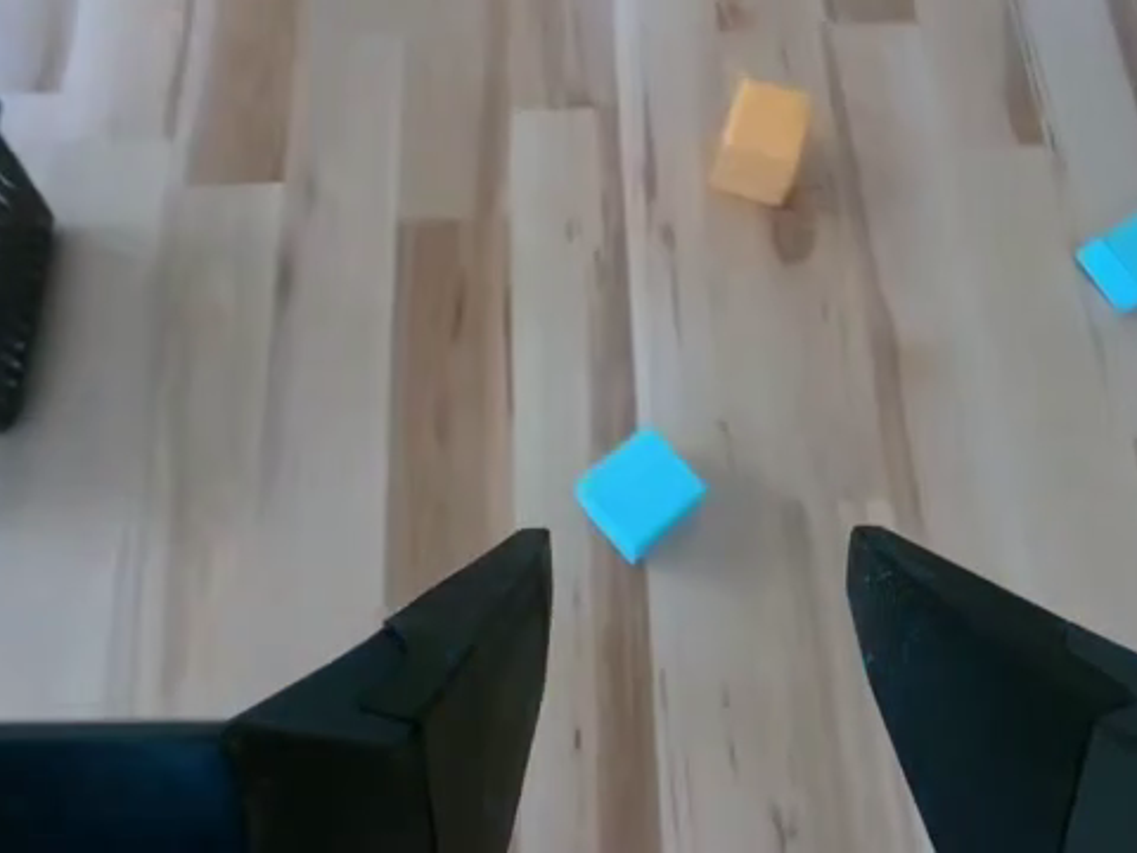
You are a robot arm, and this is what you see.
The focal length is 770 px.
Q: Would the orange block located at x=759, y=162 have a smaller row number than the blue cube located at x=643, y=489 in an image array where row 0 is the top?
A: yes
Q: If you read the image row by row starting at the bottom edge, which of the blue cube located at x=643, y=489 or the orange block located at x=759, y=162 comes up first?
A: the blue cube
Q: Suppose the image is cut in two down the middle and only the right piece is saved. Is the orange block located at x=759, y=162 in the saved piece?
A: yes
